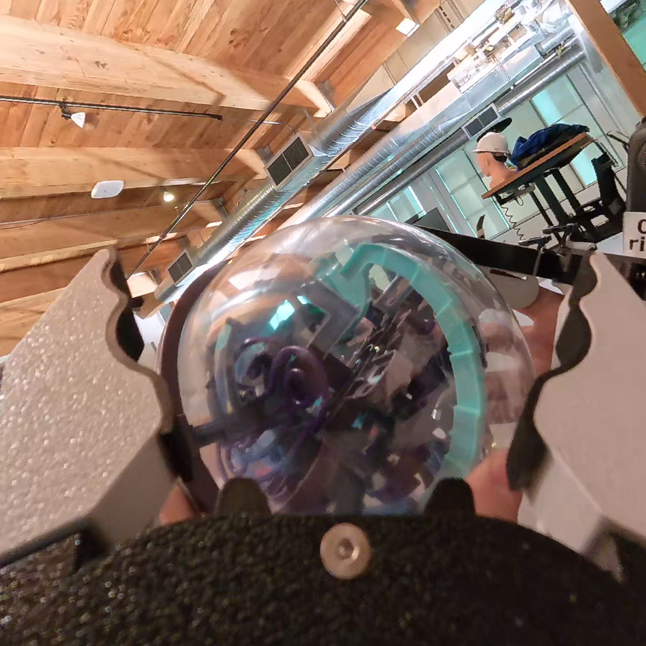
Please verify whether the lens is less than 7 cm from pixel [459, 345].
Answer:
no
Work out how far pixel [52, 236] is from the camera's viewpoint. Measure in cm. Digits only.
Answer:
452.3
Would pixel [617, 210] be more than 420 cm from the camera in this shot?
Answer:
no
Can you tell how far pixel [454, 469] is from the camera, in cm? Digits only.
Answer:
13.2
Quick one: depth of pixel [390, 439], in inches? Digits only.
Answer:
5.4
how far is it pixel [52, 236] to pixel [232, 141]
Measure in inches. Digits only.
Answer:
88.2
